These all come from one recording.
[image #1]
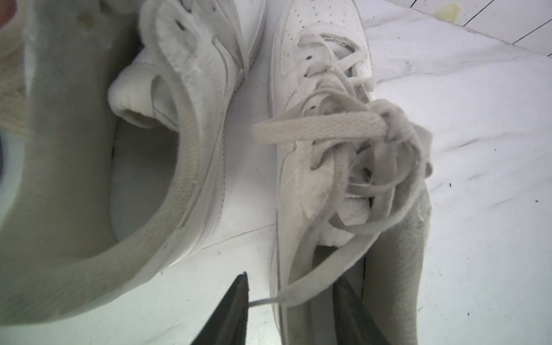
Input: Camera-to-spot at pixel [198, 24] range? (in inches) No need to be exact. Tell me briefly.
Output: Close to 3 inches.
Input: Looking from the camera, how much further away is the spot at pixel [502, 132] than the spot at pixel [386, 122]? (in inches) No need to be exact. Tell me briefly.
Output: About 6 inches.
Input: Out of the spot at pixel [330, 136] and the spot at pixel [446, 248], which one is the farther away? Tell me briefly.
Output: That would be the spot at pixel [446, 248].
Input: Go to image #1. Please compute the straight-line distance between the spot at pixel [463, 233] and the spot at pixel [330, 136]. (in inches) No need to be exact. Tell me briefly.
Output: Roughly 9 inches.
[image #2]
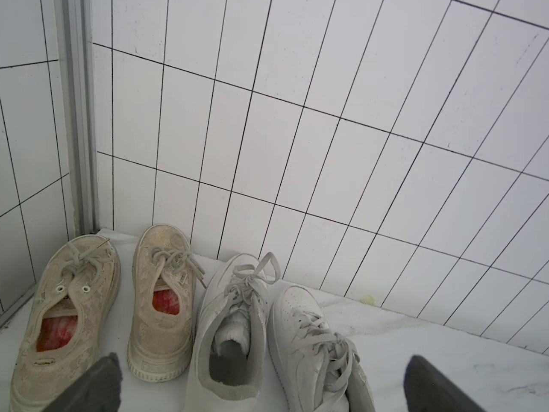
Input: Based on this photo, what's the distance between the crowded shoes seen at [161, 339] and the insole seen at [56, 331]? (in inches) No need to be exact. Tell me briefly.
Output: Looks like 4 inches.
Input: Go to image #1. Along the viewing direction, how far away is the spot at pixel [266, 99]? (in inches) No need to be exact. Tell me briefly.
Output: It's about 7 inches away.
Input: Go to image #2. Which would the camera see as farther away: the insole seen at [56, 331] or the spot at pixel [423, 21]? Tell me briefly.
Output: the spot at pixel [423, 21]
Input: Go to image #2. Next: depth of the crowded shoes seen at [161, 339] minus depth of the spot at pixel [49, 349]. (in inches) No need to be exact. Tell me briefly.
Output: Roughly 2 inches farther from the camera.
